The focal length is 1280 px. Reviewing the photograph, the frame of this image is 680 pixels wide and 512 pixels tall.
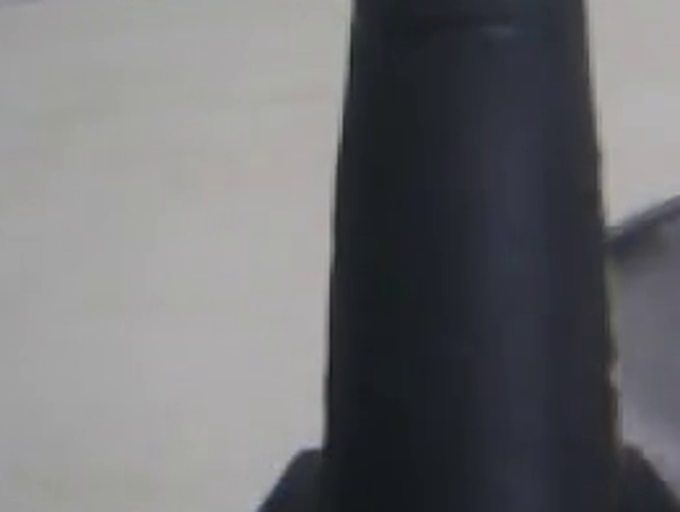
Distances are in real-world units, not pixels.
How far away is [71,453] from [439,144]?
419 millimetres

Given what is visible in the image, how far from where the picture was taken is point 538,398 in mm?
85

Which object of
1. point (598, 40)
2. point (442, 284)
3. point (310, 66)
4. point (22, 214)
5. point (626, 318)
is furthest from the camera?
point (22, 214)

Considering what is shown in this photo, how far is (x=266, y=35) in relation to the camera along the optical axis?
59.7 cm

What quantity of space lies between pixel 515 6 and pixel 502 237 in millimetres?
18

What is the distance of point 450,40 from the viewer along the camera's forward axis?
0.304ft

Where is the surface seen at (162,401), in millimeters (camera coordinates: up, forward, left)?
(-53, 478, 64)

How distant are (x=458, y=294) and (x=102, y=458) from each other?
40.7cm

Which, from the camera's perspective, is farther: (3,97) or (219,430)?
(3,97)

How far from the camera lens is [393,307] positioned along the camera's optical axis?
0.09 meters

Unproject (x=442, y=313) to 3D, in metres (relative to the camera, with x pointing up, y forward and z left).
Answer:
(-0.004, 0.086, -0.007)

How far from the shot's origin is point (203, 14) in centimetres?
64.0

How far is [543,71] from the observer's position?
9.3cm

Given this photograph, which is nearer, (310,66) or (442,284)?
(442,284)

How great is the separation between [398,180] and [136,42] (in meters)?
0.59

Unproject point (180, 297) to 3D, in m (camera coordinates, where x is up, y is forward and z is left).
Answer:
(-0.016, 0.510, 0.062)

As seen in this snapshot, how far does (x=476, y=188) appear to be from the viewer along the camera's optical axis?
3.49 inches

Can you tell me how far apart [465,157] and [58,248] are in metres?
0.51

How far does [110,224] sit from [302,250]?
119mm

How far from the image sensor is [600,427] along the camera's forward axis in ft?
0.29

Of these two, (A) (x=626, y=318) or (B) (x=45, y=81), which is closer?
(A) (x=626, y=318)

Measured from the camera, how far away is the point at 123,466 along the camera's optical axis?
46.8 cm

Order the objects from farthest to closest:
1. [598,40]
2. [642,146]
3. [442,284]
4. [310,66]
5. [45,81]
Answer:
[45,81] > [310,66] > [598,40] > [642,146] > [442,284]
